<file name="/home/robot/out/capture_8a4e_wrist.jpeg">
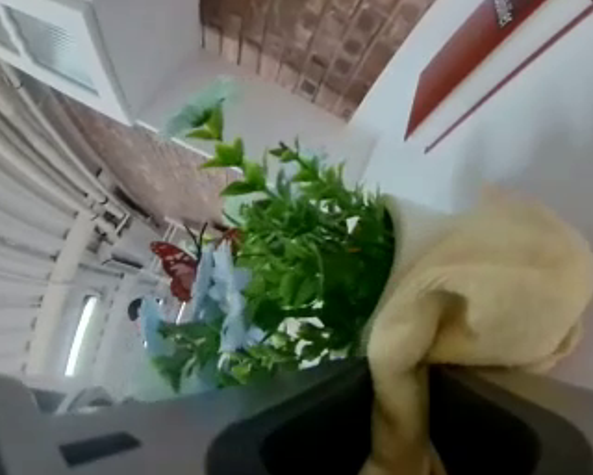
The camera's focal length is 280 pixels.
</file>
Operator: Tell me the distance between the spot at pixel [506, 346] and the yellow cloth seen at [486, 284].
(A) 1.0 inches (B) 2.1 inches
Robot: (A)
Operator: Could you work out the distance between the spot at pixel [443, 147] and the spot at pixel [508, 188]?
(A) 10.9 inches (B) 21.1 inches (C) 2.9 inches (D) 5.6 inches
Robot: (D)
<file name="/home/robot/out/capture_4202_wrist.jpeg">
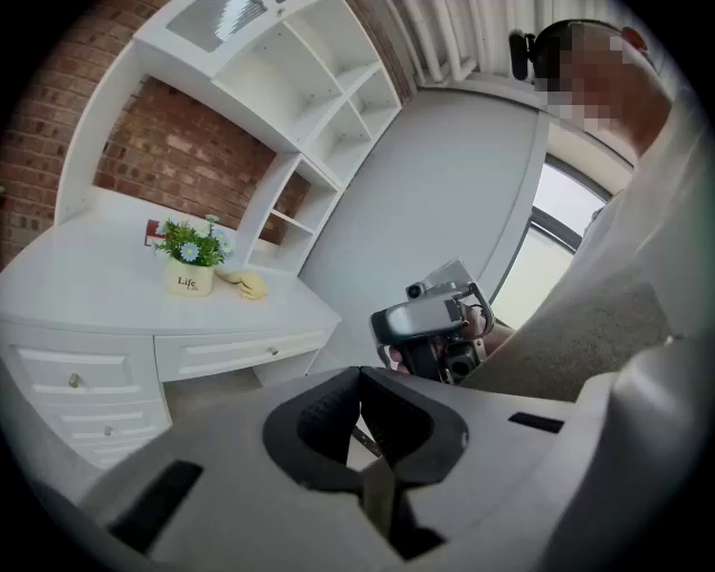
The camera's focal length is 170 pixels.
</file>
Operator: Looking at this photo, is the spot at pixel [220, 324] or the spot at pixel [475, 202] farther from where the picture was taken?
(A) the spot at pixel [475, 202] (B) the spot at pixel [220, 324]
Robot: (A)
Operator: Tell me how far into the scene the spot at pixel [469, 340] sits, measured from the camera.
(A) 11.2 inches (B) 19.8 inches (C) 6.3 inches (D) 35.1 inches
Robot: (C)
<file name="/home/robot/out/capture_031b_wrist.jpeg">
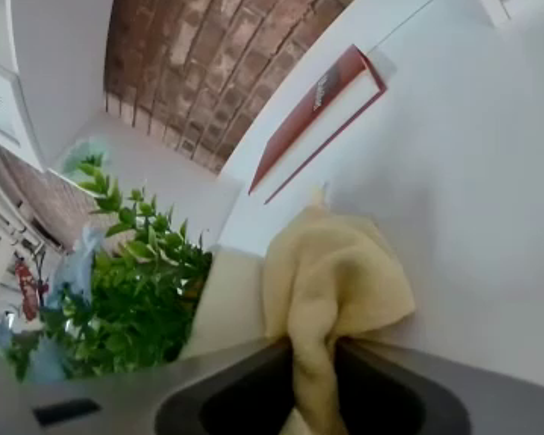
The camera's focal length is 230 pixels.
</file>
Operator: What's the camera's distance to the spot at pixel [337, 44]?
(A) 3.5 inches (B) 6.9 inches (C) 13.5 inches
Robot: (C)
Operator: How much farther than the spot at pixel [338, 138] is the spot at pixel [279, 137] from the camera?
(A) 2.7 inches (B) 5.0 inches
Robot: (B)
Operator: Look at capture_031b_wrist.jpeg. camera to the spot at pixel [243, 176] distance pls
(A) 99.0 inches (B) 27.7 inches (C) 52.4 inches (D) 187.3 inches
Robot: (B)
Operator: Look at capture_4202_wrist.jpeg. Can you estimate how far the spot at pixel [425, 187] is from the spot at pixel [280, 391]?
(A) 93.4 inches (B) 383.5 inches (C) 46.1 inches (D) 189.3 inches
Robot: (C)
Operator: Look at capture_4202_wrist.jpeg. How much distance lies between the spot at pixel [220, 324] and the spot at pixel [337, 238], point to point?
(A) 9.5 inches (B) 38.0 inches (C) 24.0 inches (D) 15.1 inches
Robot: (B)
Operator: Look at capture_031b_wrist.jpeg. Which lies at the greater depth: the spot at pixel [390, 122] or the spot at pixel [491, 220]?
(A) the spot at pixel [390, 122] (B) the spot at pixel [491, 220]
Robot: (A)
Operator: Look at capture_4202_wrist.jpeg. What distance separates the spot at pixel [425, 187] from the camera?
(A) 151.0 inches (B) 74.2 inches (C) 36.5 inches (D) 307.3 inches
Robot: (C)
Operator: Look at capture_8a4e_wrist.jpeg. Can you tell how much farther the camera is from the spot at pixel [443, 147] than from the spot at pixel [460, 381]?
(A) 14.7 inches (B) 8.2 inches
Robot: (B)
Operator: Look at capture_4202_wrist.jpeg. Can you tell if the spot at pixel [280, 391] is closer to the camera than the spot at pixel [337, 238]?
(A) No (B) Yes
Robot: (B)
